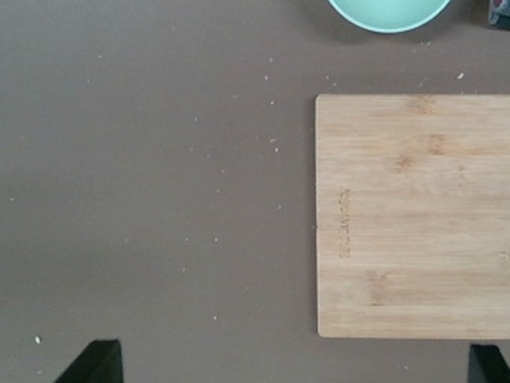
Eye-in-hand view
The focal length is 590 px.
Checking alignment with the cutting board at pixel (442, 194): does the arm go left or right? Right
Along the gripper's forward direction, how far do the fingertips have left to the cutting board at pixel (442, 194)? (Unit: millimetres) 379 millimetres
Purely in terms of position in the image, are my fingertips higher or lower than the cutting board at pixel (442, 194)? Lower
